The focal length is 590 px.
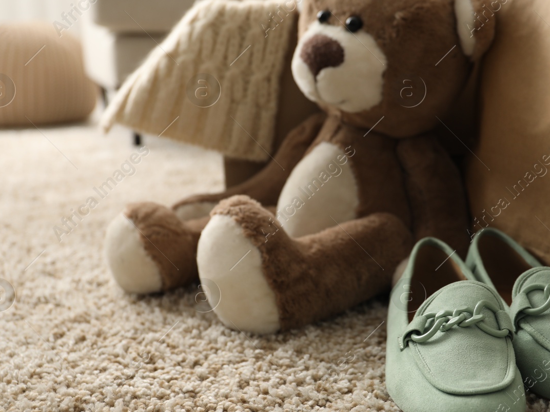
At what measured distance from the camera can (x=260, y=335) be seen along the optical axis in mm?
663

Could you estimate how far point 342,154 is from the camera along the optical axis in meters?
0.78

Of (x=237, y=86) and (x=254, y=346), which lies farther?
(x=237, y=86)

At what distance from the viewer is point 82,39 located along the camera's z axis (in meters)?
2.28

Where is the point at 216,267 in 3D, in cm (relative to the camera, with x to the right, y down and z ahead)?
(-6, 7, 64)

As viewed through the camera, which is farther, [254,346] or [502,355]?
[254,346]

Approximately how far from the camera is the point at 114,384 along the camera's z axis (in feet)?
1.89

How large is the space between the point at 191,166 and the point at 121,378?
3.22 ft

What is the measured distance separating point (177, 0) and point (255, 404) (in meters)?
1.22

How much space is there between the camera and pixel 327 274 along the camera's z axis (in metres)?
0.67

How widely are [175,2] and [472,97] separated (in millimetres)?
927

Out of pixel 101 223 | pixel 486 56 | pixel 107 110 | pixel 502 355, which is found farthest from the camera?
pixel 101 223

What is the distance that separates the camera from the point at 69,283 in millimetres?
828

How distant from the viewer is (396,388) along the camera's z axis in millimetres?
523

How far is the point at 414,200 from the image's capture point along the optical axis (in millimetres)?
785

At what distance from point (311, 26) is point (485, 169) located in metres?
0.29

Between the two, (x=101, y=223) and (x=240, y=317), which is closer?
(x=240, y=317)

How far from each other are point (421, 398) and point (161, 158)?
126 cm

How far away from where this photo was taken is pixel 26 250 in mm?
961

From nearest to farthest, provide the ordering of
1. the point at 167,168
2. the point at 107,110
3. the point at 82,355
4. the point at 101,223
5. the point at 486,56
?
the point at 82,355
the point at 486,56
the point at 107,110
the point at 101,223
the point at 167,168

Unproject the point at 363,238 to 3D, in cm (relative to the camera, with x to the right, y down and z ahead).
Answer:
(11, 4, 72)

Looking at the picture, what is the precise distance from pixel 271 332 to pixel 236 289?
7 cm

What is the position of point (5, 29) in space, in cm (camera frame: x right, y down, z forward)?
(-97, -64, 214)
